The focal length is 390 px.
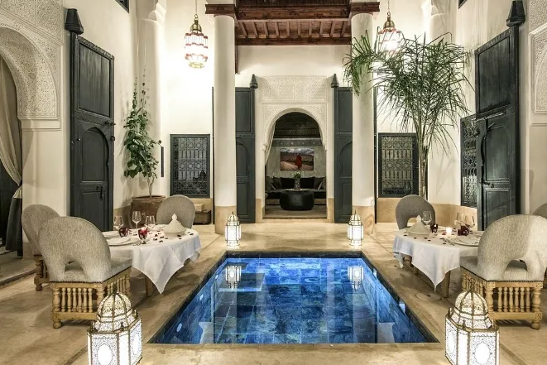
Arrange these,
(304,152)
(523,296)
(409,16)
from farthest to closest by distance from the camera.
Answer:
(304,152)
(409,16)
(523,296)

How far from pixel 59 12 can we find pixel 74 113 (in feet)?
4.40

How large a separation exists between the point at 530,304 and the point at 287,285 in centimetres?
253

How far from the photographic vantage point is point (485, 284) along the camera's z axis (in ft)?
10.1

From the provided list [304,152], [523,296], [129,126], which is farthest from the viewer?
[304,152]

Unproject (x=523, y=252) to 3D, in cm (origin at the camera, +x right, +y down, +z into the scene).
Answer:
(197, 55, 297)

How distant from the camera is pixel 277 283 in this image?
4.79 meters

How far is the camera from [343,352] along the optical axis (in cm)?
264

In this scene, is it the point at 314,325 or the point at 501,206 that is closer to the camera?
the point at 314,325

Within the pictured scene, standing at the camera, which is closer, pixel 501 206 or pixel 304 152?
pixel 501 206

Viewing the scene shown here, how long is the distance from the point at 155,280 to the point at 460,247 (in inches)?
111

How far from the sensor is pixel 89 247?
319cm

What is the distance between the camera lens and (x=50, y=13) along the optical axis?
5.17 metres

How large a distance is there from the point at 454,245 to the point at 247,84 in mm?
7065

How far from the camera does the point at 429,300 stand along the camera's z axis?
370 centimetres

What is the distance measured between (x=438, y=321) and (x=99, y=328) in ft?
8.31

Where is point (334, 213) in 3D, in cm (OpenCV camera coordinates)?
(147, 75, 923)

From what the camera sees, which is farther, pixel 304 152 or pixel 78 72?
pixel 304 152

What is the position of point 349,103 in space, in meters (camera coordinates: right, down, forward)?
(1.83, -1.89, 9.19)

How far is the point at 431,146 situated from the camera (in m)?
7.80

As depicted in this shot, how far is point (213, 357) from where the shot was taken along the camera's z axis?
262cm

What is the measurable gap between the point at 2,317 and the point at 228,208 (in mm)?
4369

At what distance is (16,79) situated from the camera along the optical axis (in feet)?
17.3
